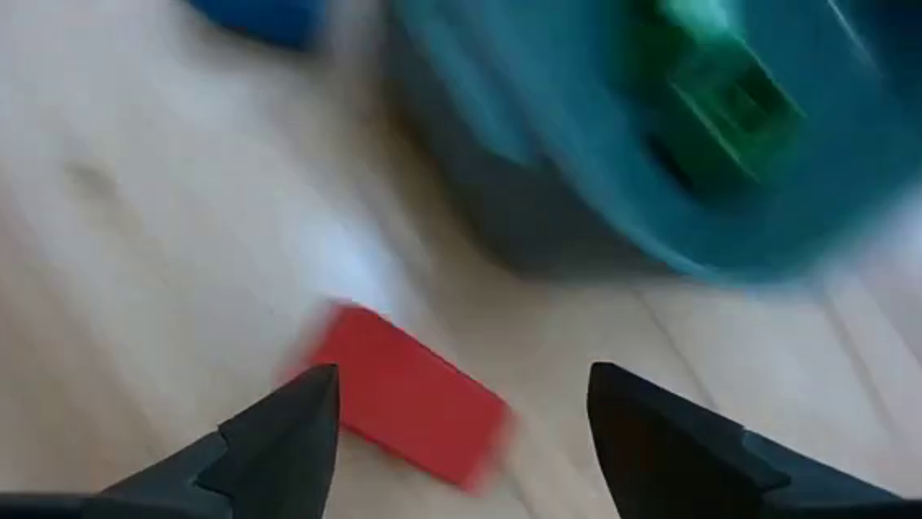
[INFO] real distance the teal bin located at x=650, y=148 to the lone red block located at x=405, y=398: 11.6cm
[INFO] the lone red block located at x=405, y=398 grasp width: 2.9cm
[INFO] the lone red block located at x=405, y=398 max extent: 6.3cm
